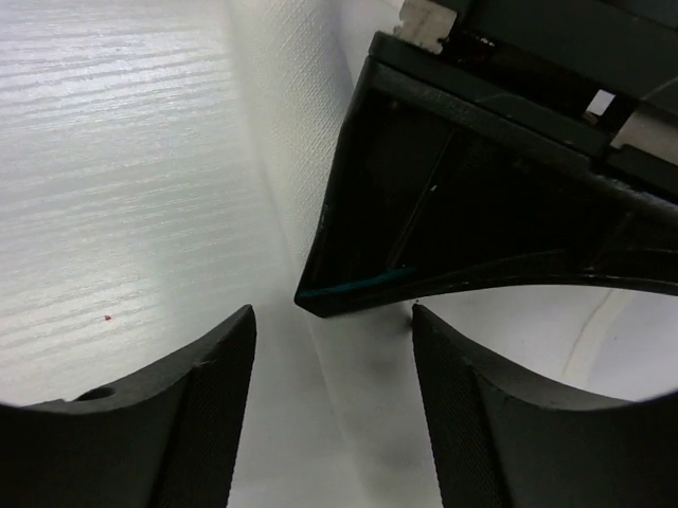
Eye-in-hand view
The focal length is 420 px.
<question>Is point <451, 411> further back in the scene than point <559, 309>? Return a boolean.</question>
<answer>false</answer>
<question>point <346, 440> or point <246, 213> nearer to camera</question>
<answer>point <246, 213></answer>
<question>Measure how much further back point <619, 307> is relative to point <273, 250>. A rough figure will do. Don't use digits.</question>
<answer>five centimetres</answer>
